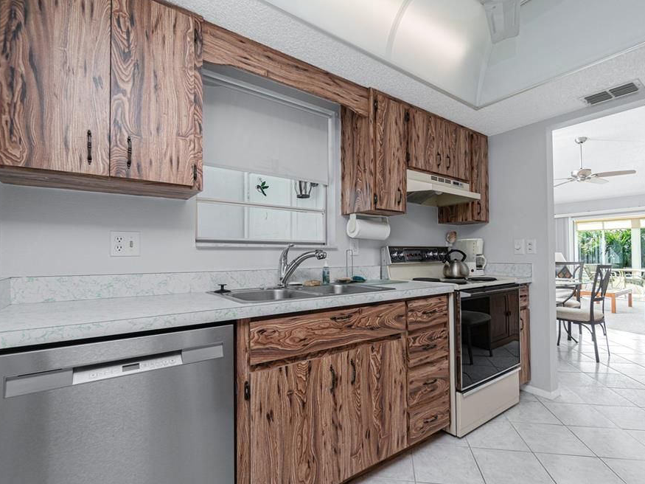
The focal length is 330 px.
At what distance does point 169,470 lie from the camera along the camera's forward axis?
46.6 inches

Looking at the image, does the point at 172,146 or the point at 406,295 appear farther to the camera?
the point at 406,295

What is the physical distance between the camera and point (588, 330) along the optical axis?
4766mm

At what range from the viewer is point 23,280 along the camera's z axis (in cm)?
147

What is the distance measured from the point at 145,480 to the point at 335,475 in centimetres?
84

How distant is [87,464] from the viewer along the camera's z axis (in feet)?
3.49

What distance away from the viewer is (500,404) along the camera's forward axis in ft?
7.65

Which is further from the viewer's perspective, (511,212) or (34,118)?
(511,212)

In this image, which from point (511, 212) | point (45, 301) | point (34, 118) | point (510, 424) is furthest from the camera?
point (511, 212)

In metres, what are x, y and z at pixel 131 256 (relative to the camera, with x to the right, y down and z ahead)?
(-0.93, 0.07, 1.69)

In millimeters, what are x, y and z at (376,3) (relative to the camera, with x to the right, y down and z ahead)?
(299, -1295, 1805)

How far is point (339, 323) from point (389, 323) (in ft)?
1.17

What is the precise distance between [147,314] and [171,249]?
68cm

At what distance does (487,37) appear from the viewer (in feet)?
7.54

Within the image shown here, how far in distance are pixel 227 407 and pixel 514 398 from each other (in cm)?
225

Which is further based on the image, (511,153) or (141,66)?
(511,153)

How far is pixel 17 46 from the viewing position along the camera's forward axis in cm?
124

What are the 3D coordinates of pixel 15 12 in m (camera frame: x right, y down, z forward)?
(-1.07, -0.80, 1.25)

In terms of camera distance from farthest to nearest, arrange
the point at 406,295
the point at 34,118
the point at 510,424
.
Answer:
the point at 510,424
the point at 406,295
the point at 34,118

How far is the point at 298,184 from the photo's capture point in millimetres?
2466

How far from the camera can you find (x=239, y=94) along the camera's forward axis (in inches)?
82.8

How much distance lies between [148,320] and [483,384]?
6.96 ft

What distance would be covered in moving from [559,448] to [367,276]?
1601 millimetres
